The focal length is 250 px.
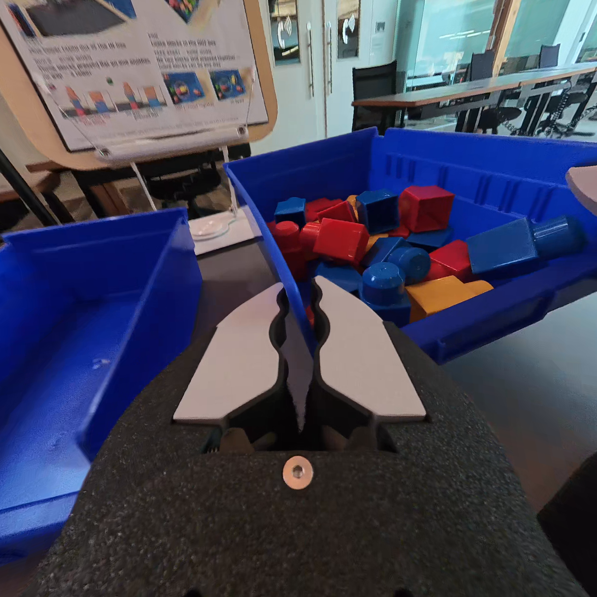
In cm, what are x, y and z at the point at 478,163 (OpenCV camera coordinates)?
(16.1, -12.1, 22.3)

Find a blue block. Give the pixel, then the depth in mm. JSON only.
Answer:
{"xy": [382, 287], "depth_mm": 156}

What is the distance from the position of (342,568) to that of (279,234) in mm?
225

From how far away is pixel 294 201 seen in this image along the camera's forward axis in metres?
0.286

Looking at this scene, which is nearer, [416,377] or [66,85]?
[416,377]

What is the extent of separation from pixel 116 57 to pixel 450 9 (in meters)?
6.178

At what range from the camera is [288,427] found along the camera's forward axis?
7.67 inches

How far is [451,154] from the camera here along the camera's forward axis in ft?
0.805

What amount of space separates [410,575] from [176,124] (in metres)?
0.478

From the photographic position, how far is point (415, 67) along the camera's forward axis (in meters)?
4.299

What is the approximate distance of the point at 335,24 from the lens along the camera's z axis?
3.839 meters

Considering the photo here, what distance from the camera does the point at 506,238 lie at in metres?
0.179

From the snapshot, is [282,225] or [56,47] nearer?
[282,225]

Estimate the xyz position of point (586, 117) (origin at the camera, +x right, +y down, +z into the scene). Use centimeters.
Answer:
(454.5, -285.6, 395.6)

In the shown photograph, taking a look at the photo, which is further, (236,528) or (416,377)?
(416,377)

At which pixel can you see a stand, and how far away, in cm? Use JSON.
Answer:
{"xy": [135, 71], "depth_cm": 32.7}

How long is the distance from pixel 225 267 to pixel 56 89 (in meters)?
0.289

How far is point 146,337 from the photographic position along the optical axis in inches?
6.72

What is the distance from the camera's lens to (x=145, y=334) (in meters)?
0.170

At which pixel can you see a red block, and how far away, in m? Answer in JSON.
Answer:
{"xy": [339, 240], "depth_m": 0.211}

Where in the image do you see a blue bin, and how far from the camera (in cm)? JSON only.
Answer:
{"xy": [323, 168], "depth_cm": 33.7}

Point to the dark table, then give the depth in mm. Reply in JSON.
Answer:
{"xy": [516, 404], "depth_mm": 194}
